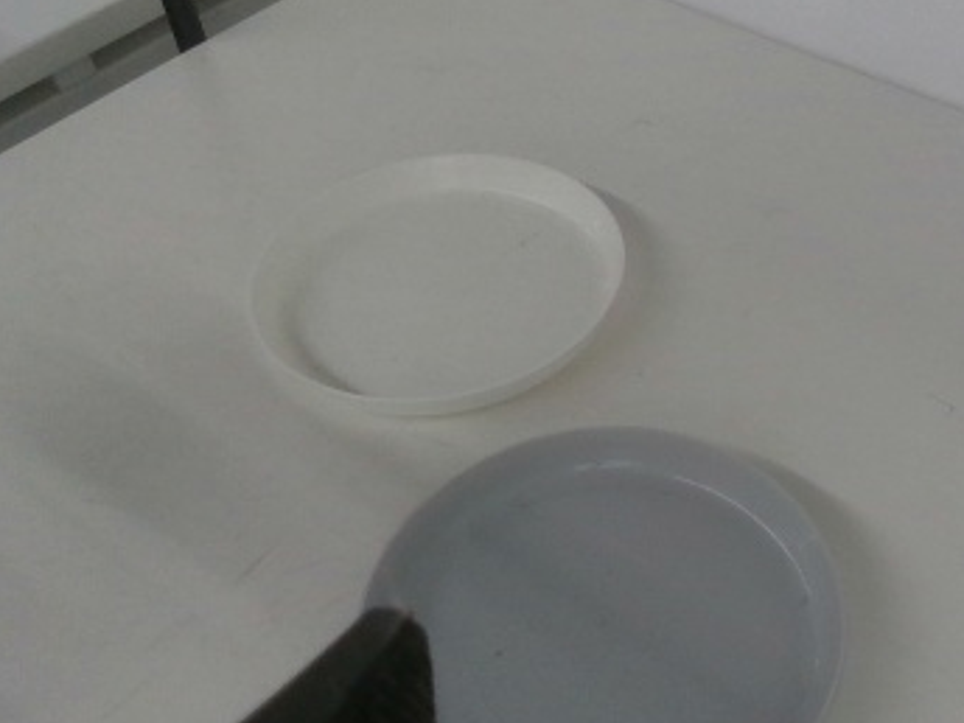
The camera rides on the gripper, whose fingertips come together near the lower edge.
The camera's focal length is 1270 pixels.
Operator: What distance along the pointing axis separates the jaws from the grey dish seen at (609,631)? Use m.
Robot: Still 0.325 meters.
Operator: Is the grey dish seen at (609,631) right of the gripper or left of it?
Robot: Left, judging by the image.
